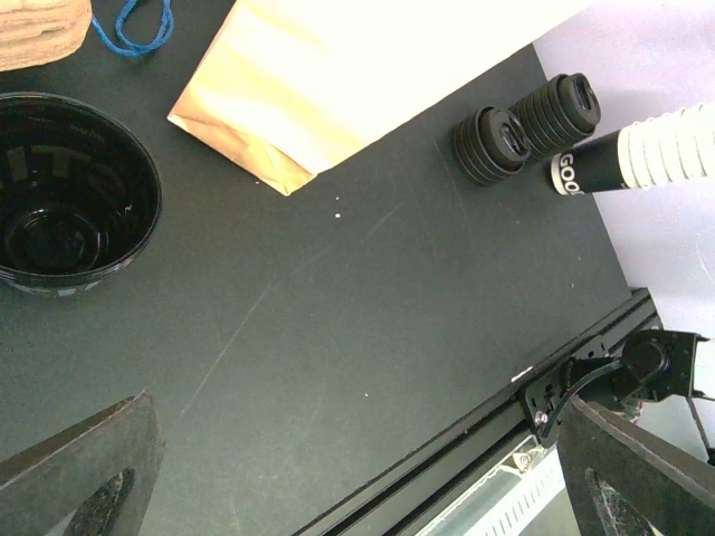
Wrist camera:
| sensor-to-cup at (67, 195) distance (centimetres) | 26.5 |
| nearer of the spot at pixel (655, 246) and the spot at pixel (163, 340) | spot at pixel (163, 340) |
| deeper object, the spot at pixel (78, 222) vs the spot at pixel (560, 49) | spot at pixel (560, 49) |
| range to the spot at pixel (398, 114) (centimetres) | 27.2 |
